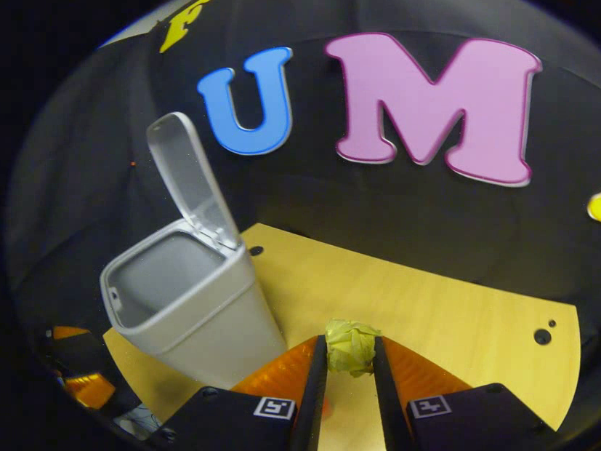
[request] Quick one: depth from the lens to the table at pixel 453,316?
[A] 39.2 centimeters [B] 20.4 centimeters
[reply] [A]
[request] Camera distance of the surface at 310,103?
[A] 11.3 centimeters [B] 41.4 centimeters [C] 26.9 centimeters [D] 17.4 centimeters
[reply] [B]
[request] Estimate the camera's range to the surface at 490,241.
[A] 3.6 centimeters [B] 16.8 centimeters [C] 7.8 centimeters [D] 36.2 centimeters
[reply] [D]
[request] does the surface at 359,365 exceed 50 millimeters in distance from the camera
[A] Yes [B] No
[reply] [A]
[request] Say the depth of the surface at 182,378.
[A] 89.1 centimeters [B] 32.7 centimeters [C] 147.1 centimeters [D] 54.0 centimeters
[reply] [B]
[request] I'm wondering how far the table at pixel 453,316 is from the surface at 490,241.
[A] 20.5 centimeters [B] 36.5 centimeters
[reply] [A]
